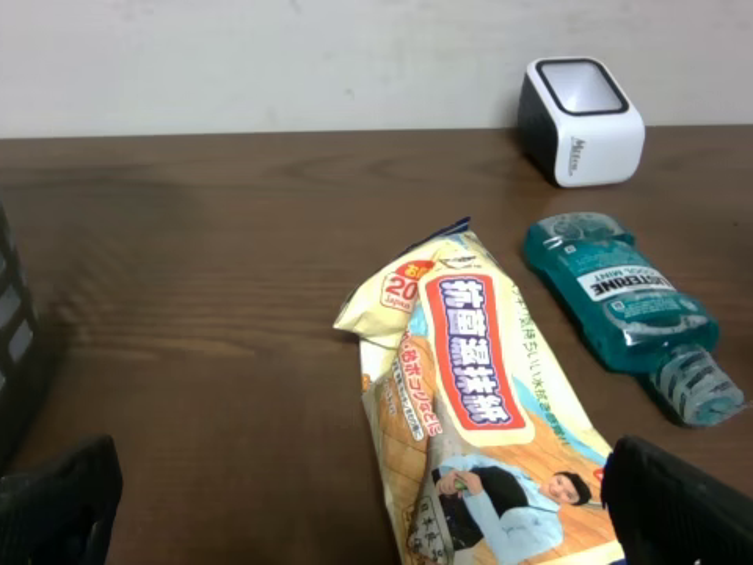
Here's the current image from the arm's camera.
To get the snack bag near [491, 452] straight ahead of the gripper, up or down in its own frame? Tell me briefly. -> It's down in the gripper's frame.
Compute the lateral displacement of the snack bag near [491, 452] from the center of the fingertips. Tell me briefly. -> About 2.2 inches right, I think.
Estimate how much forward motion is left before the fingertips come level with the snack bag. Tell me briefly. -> 3.6 inches ahead.
